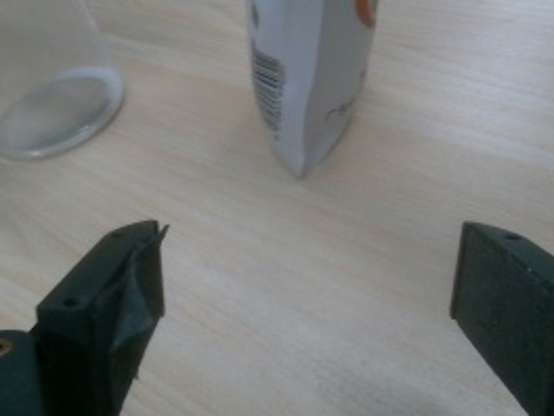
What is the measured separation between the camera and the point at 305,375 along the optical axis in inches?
5.57

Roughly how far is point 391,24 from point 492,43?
55mm

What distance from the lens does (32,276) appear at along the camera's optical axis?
0.597 feet

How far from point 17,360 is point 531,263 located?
7.9 centimetres

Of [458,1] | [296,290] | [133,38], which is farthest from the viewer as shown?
[133,38]

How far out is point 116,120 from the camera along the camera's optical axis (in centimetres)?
24.0

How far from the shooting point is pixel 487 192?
0.177 meters

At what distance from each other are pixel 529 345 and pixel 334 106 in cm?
12.4

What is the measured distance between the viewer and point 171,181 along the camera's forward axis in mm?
204

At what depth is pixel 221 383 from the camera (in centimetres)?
14.3

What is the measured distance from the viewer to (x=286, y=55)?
0.160 metres

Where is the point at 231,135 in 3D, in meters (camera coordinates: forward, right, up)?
(0.218, -0.022, 0.034)

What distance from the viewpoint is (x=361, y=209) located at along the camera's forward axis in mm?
180

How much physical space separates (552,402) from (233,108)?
191 millimetres

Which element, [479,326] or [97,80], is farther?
[97,80]

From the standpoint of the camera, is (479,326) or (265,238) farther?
(265,238)

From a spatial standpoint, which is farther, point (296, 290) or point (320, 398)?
point (296, 290)

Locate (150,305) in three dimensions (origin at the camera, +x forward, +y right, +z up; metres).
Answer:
(0.087, -0.024, -0.019)

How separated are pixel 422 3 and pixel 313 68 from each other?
0.153 m

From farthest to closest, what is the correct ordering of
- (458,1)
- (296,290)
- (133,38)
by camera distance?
(133,38) → (458,1) → (296,290)

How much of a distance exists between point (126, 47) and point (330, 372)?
24.0cm

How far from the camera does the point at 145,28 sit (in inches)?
11.83

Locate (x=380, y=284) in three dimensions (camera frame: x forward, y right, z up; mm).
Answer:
(158, 36, -27)
